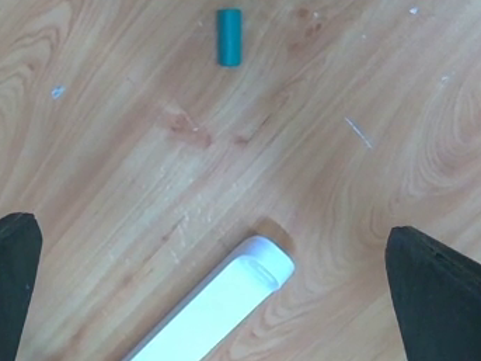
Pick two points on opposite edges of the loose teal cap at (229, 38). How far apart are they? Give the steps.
Real size ≈ 3.2 cm
Opposite edges: (229, 7), (229, 68)
Size in pixels = 68 − 7 = 61 px
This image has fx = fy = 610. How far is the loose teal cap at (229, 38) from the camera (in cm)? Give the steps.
Distance = focal length × real size / size in pixels = 610 × 3.2 / 61 = 32.0 cm
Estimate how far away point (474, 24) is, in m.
0.32
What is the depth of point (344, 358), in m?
0.37
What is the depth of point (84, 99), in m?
0.35
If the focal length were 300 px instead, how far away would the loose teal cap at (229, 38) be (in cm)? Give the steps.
Distance = focal length × real size / size in pixels = 300 × 3.2 / 61 = 15.7 cm
